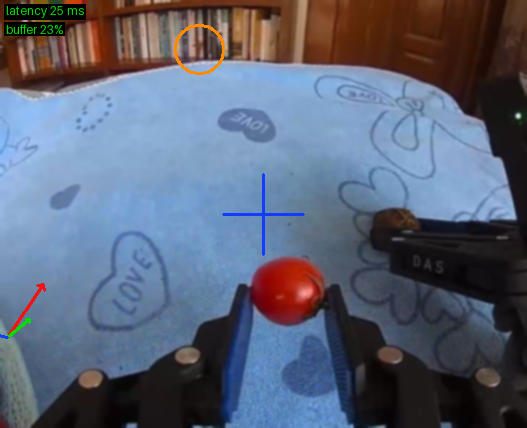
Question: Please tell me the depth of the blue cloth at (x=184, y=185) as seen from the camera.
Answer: 27.9 centimeters

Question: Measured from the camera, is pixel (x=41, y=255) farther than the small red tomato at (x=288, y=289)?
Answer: yes

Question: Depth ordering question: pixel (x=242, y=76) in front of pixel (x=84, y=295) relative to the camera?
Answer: no

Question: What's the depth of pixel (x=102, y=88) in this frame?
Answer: 40.3 centimeters

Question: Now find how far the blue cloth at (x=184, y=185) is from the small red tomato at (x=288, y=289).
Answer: 19.1 centimeters

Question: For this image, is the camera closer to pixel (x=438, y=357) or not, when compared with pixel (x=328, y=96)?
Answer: yes

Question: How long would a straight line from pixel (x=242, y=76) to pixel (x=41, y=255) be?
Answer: 35.9 centimeters

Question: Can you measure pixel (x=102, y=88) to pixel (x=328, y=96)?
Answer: 33.1 centimeters

